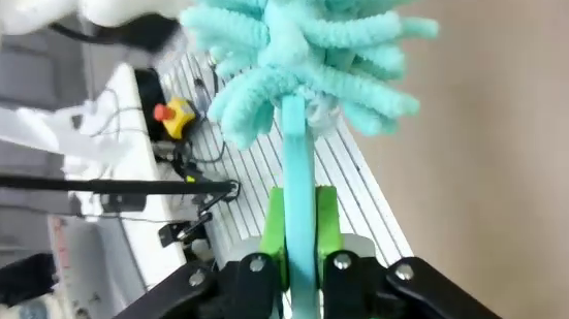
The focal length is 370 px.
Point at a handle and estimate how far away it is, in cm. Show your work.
Pixel: (298, 163)
Opposite edges: (284, 223), (317, 221)
Span in the image = √((317 - 284)² + (223 - 221)²) = 33 px
Actual span ≈ 1.0 cm
Distance from the camera = focal length × actual span / span in the image = 370 × 1.0 / 33 = 11.2 cm
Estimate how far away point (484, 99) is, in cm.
40.9
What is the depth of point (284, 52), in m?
0.10
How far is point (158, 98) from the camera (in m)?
1.07
